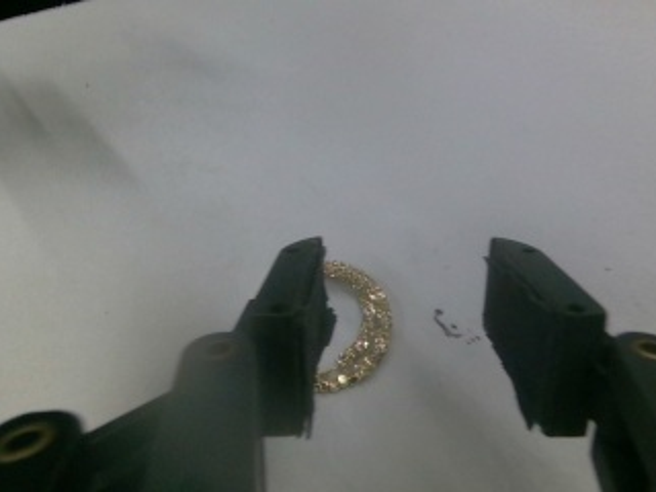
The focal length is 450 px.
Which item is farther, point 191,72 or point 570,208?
point 191,72

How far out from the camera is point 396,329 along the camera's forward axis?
0.14 m

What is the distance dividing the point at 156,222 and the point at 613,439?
0.564ft

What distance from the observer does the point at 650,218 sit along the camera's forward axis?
0.16 meters

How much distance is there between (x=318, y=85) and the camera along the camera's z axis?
244 millimetres

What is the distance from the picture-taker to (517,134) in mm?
201

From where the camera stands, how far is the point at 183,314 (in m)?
0.16

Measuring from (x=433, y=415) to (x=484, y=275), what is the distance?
2.10 inches

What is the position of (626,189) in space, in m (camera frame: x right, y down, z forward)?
(0.122, -0.023, 0.171)

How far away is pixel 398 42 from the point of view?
10.52 inches

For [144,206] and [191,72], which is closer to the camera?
[144,206]

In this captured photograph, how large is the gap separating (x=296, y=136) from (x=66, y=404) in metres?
0.14

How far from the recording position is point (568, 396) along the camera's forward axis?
0.223 feet

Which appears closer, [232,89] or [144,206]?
[144,206]

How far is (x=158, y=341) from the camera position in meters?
0.15

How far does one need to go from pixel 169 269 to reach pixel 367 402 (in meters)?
0.09

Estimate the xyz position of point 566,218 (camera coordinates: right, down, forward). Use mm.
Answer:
(93, -11, 166)

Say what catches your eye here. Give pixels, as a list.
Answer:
- ring (359, 326)
